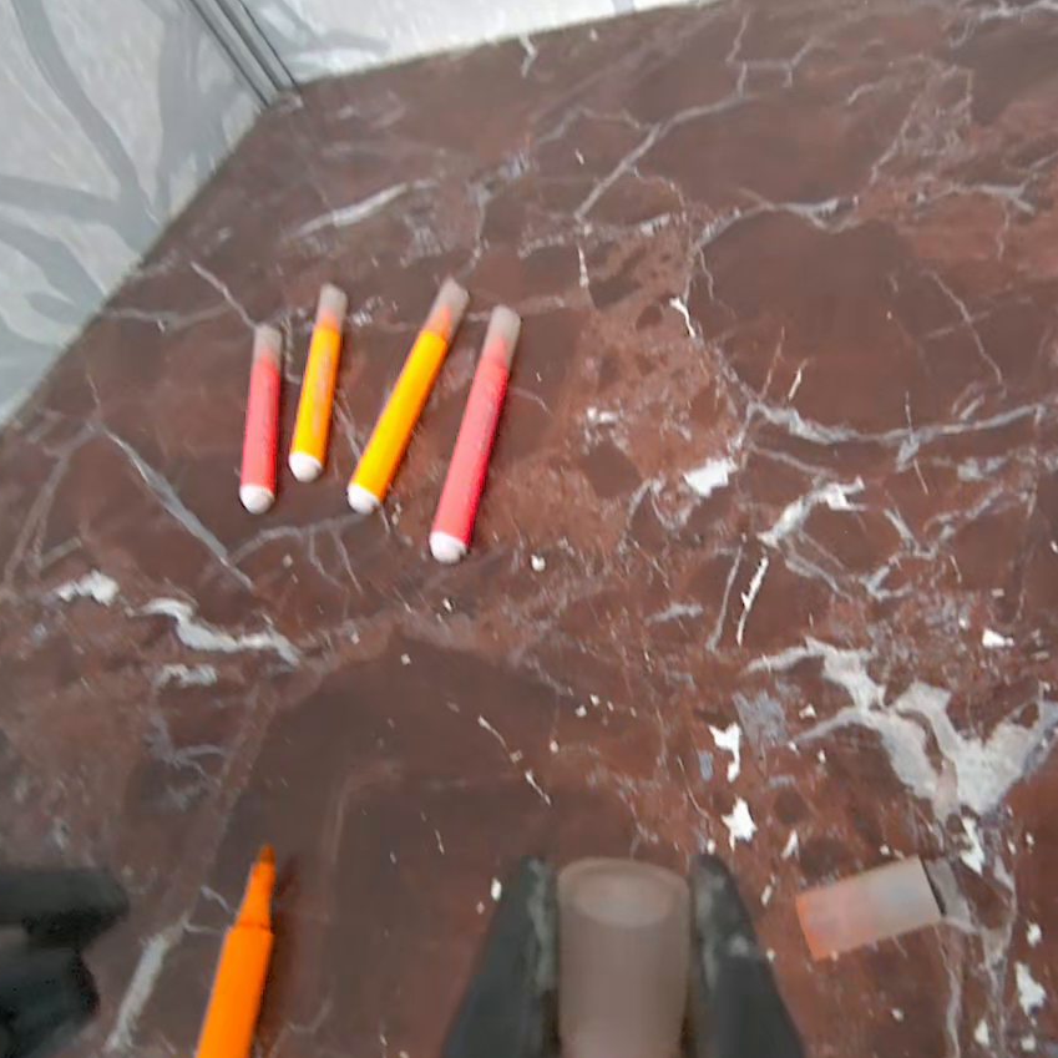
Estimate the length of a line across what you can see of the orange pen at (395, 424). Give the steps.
True size ≈ 13.3 cm
Edge pixels: (358, 511), (456, 284)
Size in the image = sqrt((456 - 358)^2 + (511 - 284)^2) = 247 px
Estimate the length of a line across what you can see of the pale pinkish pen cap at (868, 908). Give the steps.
True size ≈ 3.6 cm
Edge pixels: (803, 930), (931, 887)
Size in the image = sqrt((931 - 803)^2 + (930 - 887)^2) = 135 px
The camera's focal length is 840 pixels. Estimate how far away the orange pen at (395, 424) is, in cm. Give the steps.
Depth = focal length * true size / size in the image = 840 * 13.3 / 247 = 45.2 cm
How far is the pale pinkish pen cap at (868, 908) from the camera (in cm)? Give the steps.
Depth = focal length * true size / size in the image = 840 * 3.6 / 135 = 22.4 cm
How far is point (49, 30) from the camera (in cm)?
67.7
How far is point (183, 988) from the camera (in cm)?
29.4
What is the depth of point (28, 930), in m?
0.170
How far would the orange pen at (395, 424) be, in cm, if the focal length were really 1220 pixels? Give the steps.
Depth = focal length * true size / size in the image = 1220 * 13.3 / 247 = 65.7 cm
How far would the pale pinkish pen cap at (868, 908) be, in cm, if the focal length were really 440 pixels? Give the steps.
Depth = focal length * true size / size in the image = 440 * 3.6 / 135 = 11.7 cm
